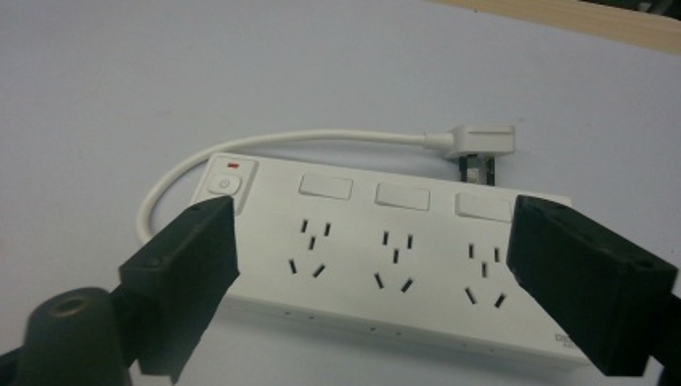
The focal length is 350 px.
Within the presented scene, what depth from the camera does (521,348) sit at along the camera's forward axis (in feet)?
0.509

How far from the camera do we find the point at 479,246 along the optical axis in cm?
18.0

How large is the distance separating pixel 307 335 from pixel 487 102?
211 mm

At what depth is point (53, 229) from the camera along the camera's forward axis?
0.225 meters

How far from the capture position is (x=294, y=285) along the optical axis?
0.174 meters

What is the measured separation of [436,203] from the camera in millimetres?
194

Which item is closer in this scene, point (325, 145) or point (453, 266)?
point (453, 266)

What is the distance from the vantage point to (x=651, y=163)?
0.231 m

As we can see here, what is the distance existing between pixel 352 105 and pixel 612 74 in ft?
0.687

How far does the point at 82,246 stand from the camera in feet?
0.713

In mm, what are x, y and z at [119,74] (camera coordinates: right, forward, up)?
(-193, 304, 103)

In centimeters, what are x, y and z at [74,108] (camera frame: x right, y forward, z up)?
(-21.8, 28.4, 6.9)

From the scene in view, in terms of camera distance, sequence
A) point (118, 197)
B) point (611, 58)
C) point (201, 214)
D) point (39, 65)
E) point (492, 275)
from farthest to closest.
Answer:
point (39, 65) > point (611, 58) > point (118, 197) > point (492, 275) > point (201, 214)

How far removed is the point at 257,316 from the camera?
0.190 m

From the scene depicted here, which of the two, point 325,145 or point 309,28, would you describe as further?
point 309,28

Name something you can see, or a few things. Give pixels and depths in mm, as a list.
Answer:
- strip (386,258): 179 mm

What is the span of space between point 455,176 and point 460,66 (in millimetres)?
112

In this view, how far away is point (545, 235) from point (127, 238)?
228 millimetres
